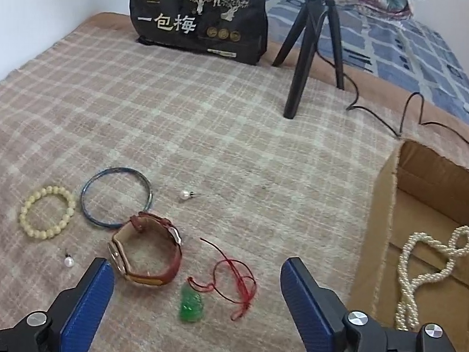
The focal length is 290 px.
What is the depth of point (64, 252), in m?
0.22
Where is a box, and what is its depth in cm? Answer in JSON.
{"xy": [420, 191], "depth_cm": 24.0}
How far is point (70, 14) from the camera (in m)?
0.49
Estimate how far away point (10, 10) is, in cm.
35.9
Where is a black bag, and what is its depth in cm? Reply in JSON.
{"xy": [202, 10], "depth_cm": 38.2}
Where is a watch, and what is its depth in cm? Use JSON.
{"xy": [143, 223], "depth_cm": 23.1}
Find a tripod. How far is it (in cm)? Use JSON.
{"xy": [319, 3], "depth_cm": 26.9}
